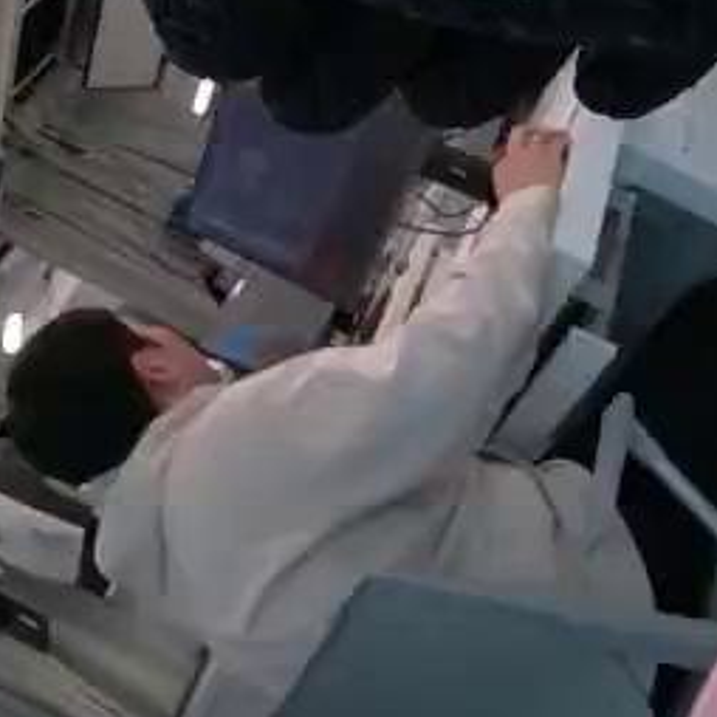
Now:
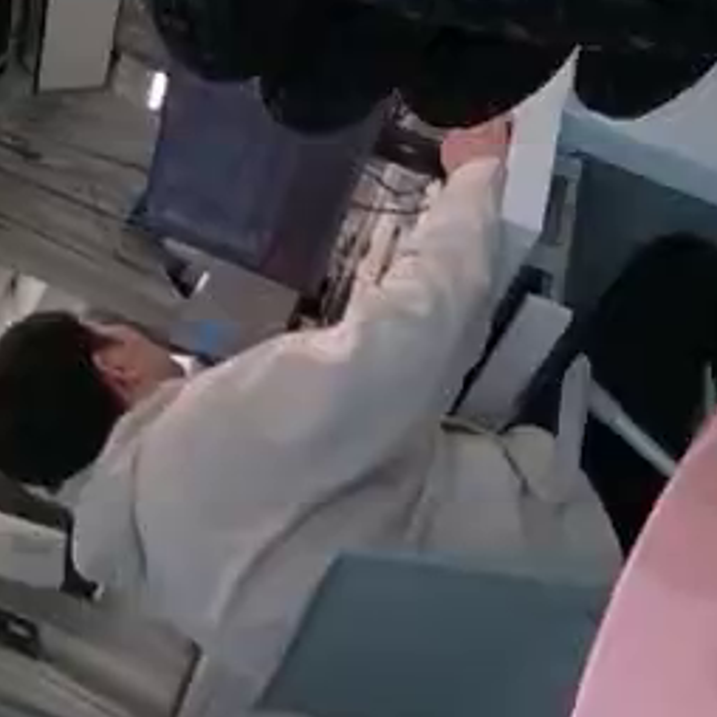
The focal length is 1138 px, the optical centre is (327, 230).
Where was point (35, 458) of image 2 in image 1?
[65, 455]
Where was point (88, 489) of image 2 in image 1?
[116, 490]
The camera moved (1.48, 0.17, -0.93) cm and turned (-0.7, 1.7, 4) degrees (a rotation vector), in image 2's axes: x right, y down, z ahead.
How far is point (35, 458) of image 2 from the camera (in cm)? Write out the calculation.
Same point in image 1: (65, 455)
Lens distortion: small
Corrected for the turn = (65, 455) rotated by (0.7, -1.7, -4) degrees = (46, 461)
Shift in x = 46 − 35 = 11 px
Pixels from centre = 46 − 327 = -281 px
Depth = (focal length × move right − pixels from centre × move ahead) ÷ shift = (1138 × 1.48 − (-281) × (-0.93)) ÷ 11 = (1684.24 − 261.33) ÷ 11 = 1422.91 ÷ 11 = 129.4 cm
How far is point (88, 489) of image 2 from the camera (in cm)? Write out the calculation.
Same point in image 1: (116, 490)
Lens distortion: small
Corrected for the turn = (116, 490) rotated by (0.7, -1.7, -4) degrees = (100, 492)
Shift in x = 100 − 88 = 12 px
Pixels from centre = 100 − 327 = -227 px
Depth = (focal length × move right − pixels from centre × move ahead) ÷ shift = (1138 × 1.48 − (-227) × (-0.93)) ÷ 12 = (1684.24 − 211.11) ÷ 12 = 1473.13 ÷ 12 = 122.8 cm
